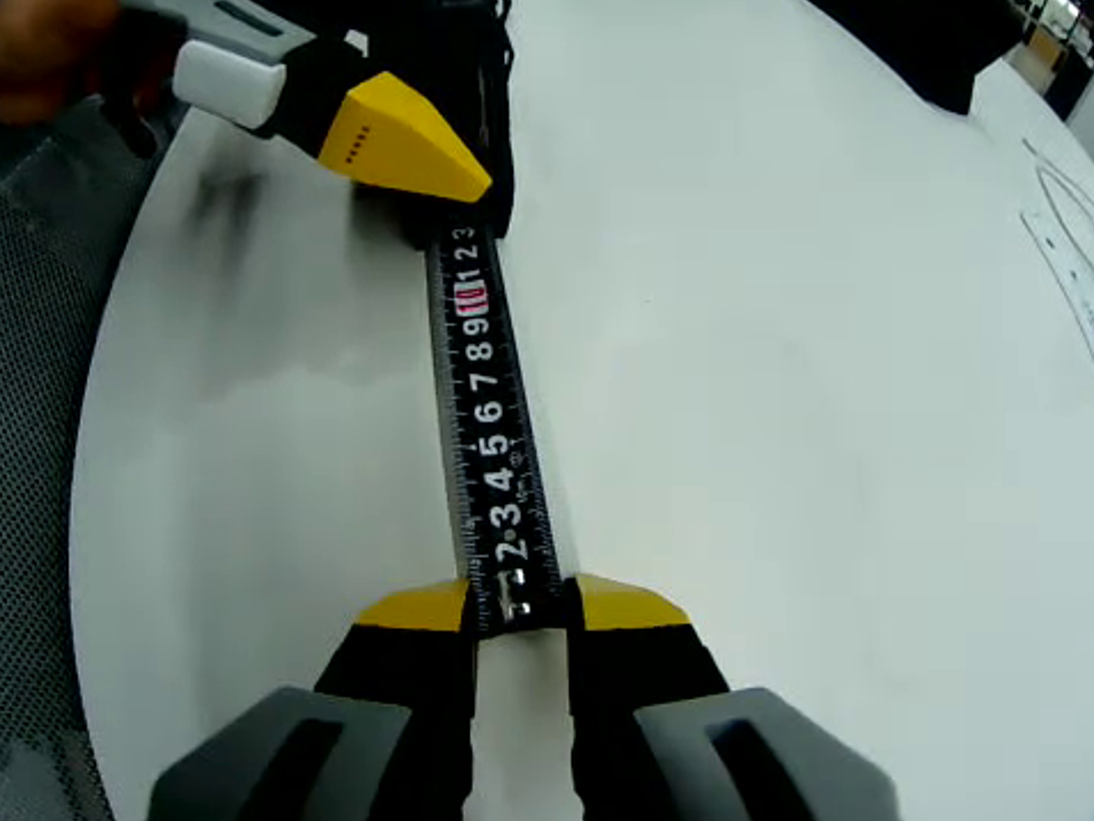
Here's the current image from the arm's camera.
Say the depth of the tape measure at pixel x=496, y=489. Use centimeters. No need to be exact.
The tape measure at pixel x=496, y=489 sits about 12 cm away.
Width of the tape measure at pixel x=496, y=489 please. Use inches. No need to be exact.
Probably around 1 in.
